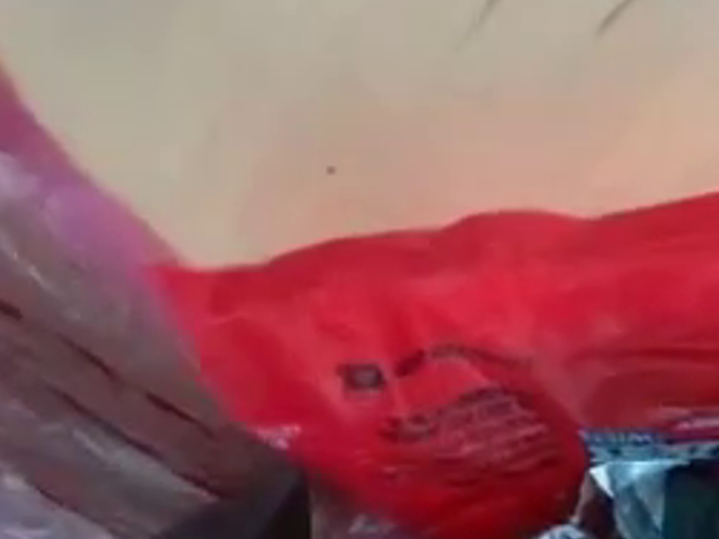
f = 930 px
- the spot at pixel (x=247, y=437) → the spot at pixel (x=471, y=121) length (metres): 0.05
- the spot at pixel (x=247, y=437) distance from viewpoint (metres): 0.11
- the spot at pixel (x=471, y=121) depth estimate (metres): 0.09
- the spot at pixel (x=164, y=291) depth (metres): 0.10
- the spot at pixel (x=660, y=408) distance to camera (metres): 0.09
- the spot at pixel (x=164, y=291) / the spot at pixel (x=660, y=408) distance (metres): 0.05
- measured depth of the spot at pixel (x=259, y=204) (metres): 0.10
